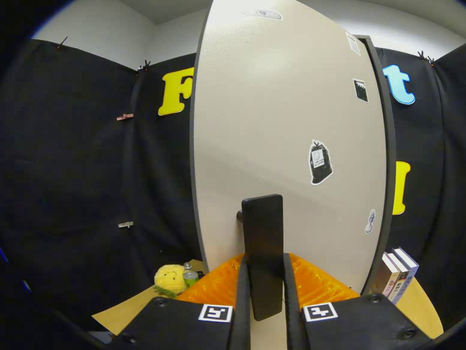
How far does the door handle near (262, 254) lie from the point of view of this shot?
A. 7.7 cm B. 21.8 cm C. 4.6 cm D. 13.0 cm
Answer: D
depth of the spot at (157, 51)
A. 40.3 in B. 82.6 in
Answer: A
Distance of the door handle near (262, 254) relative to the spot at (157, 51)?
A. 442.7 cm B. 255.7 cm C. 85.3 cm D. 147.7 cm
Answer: D
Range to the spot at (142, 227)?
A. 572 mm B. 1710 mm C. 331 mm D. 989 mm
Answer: D
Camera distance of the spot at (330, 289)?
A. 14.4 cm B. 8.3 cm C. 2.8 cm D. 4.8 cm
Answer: B
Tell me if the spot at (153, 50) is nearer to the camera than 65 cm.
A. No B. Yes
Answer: A
